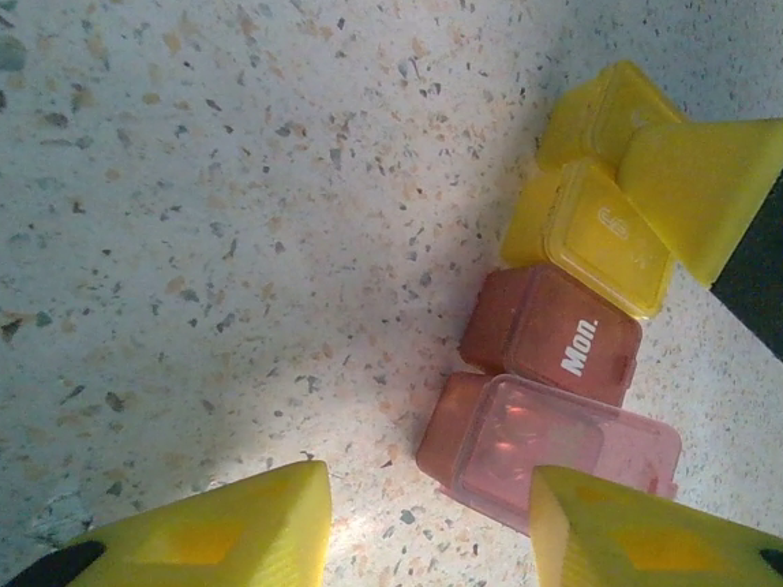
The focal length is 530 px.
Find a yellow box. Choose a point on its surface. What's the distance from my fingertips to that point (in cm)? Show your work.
Where the fingertips would meet: pixel (428, 492), depth ≈ 9.3 cm
Yellow box: pixel (574, 221), depth ≈ 12.6 cm
Ahead = object depth − fingertip depth = 12.6 − 9.3 = 3.3 cm
Right of the fingertips ≈ 3.5 cm
Down from the fingertips ≈ -5.2 cm
Straight-line distance = √(ahead² + right² + down²) = √(3.3² + 3.5² + (-5.2)²) = 7.1 cm
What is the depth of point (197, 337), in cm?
9.6
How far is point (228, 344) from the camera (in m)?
0.099
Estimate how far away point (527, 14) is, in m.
0.143
